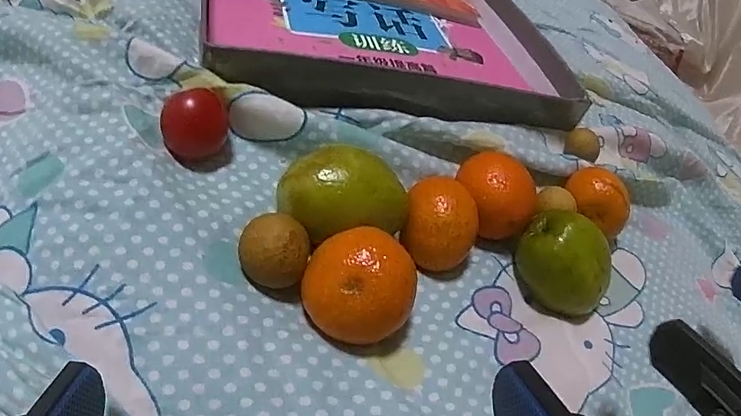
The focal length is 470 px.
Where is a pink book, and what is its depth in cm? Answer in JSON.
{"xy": [346, 32], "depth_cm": 27.4}
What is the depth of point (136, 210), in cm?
15.8
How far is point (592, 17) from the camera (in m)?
0.44
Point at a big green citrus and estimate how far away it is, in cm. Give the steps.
Location: (342, 193)
Opposite edges: (276, 200), (403, 183)
Size in pixels = √((403 - 276)² + (200 - 183)²) = 128 px
Actual size ≈ 4.9 cm
Distance = focal length × actual size / size in pixels = 470 × 4.9 / 128 = 18.0 cm
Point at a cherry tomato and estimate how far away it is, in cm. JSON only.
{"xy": [194, 124], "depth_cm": 17.9}
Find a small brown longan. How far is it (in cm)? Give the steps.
Location: (275, 250)
Opposite edges: (260, 287), (286, 214)
Size in pixels = √((286 - 260)² + (287 - 214)²) = 77 px
Actual size ≈ 2.7 cm
Distance = focal length × actual size / size in pixels = 470 × 2.7 / 77 = 16.5 cm
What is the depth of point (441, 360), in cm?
15.9
